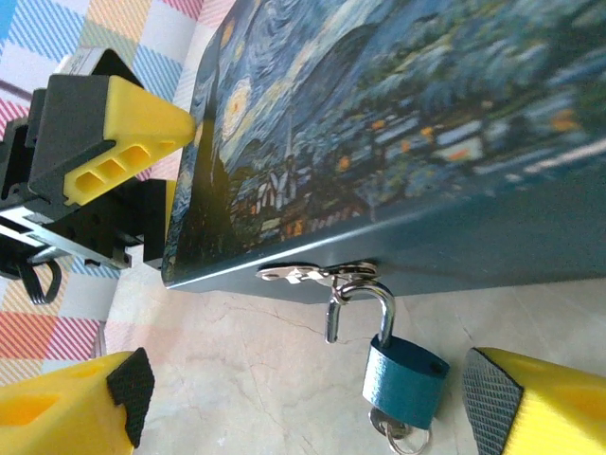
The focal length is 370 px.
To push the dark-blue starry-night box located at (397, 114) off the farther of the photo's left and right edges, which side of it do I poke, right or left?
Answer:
right
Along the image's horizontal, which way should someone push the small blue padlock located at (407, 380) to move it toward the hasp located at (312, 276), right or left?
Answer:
left
